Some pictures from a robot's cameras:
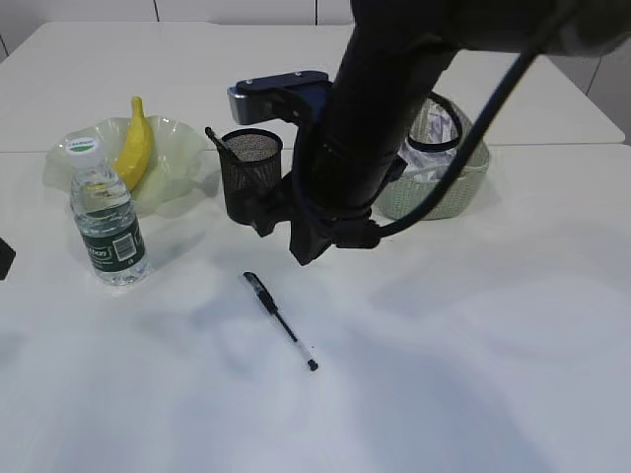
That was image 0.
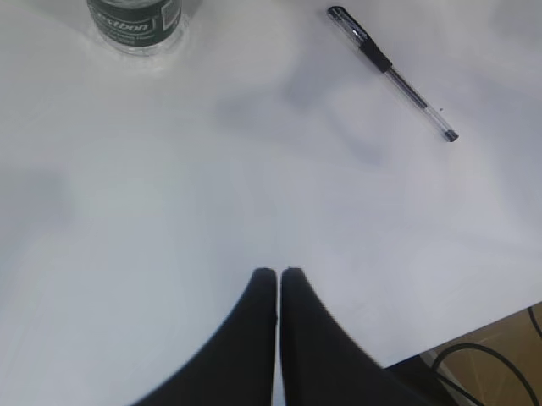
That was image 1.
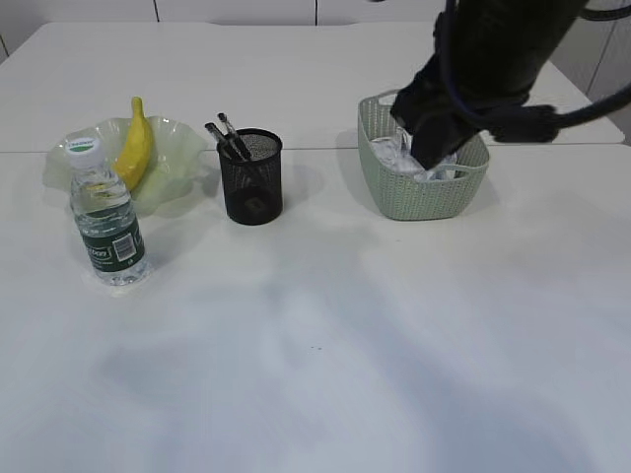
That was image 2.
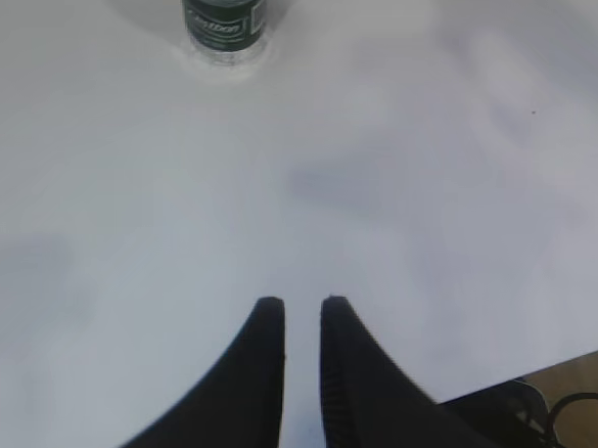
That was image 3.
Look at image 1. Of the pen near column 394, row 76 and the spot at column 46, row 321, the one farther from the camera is the pen near column 394, row 76.
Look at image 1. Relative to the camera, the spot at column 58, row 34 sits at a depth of 29.6 cm.
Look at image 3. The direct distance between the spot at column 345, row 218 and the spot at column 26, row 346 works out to 23.0 cm.
